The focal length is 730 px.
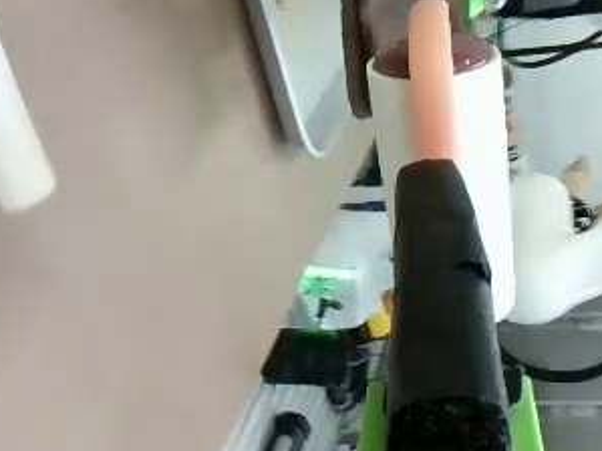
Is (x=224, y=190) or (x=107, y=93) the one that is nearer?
(x=107, y=93)

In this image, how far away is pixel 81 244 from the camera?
44.0cm

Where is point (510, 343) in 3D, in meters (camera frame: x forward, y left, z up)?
(3.808, -1.121, -0.647)

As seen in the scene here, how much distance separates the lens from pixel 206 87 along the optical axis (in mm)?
579

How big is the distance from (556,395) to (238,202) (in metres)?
3.215

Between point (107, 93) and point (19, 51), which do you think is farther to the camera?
point (107, 93)

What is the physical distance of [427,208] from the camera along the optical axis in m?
0.152

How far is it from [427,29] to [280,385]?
0.870 m

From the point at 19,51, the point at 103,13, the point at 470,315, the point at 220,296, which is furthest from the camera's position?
the point at 220,296

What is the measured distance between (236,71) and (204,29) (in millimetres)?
63

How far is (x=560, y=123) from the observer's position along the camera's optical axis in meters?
3.721

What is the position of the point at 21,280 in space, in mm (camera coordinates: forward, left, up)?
(390, 157, -32)

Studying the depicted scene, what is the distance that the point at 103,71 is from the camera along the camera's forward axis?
45.9cm

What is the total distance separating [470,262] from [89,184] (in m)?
0.351

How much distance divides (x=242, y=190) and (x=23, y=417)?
0.998ft

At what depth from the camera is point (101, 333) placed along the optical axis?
0.454 meters

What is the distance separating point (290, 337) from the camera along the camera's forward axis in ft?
3.212

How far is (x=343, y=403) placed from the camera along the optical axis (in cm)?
118.1

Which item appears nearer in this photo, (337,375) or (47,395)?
(47,395)

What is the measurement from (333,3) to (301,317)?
1.440 feet

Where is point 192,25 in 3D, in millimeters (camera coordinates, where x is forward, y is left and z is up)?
(555, 87, 155)

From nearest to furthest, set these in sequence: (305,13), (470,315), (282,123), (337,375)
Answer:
(470,315) < (282,123) < (305,13) < (337,375)

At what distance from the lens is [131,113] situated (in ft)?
1.603
